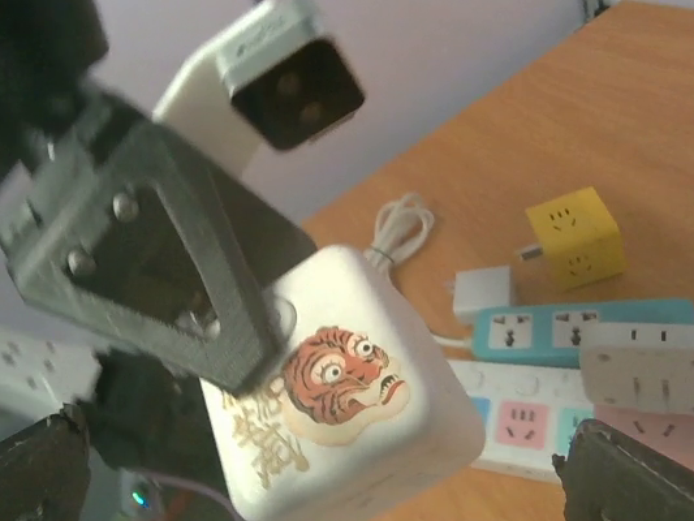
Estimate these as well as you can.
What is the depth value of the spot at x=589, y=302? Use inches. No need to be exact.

Around 16 inches.

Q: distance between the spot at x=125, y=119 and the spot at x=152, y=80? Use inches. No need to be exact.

I get 20 inches.

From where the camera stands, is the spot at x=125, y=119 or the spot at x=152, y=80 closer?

The spot at x=125, y=119 sits closer.

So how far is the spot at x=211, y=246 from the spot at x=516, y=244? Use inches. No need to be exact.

About 17 inches apart.

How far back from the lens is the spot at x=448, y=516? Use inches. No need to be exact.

That's 15 inches.

